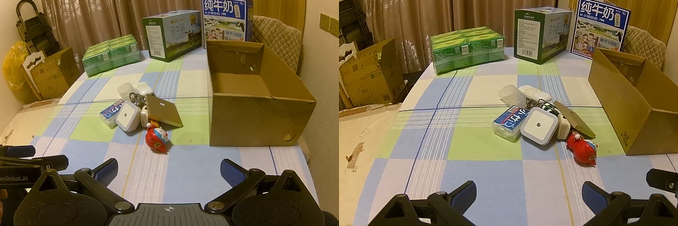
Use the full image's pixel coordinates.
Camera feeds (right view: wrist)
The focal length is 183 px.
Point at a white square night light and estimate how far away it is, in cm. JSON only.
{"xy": [539, 126], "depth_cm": 36.1}
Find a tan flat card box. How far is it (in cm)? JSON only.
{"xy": [573, 119], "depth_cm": 36.3}
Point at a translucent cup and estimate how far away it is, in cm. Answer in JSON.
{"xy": [511, 94], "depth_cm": 45.2}
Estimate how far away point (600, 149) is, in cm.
37.7
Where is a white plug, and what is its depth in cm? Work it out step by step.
Position in the image: (563, 127)
Endpoints: (562, 140), (564, 118)
Size in pixels = sqrt((564 - 562)^2 + (140 - 118)^2) = 22 px
Real size: about 4.6 cm
Distance = focal length * real size / size in pixels = 183 * 4.6 / 22 = 38.3 cm
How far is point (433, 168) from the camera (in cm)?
31.3
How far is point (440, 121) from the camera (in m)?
0.41
